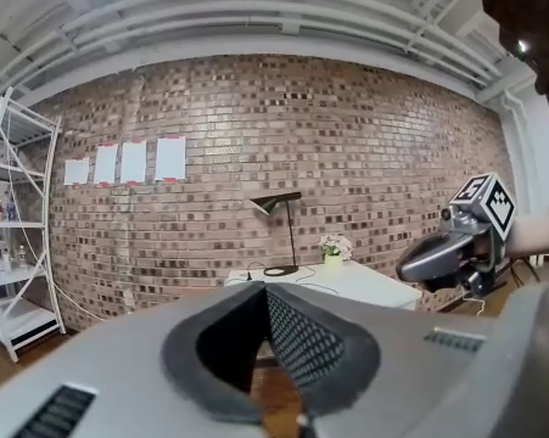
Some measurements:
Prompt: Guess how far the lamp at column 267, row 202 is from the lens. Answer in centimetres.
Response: I'd say 101.5cm.

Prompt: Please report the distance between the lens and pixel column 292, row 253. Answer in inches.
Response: About 46.1in.

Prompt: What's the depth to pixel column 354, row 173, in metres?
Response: Roughly 1.208m from the viewpoint.

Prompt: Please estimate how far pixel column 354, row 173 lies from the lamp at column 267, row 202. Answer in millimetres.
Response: Somewhere around 670mm.

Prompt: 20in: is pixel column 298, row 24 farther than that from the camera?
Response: yes

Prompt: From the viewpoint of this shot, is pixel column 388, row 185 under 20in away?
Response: no

